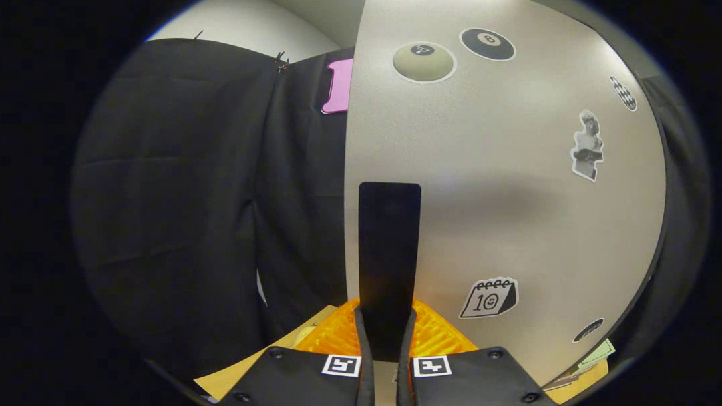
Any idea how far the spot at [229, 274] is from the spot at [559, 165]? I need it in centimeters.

About 77.1 centimeters apart.

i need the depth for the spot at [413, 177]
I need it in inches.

Roughly 4.8 inches from the viewpoint.

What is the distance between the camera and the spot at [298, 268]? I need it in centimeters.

About 61.5 centimeters.

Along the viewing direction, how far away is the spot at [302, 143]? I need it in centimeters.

The depth is 53.7 centimeters.

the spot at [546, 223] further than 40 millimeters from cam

Yes

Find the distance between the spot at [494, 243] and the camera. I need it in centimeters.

Looks like 10.9 centimeters.

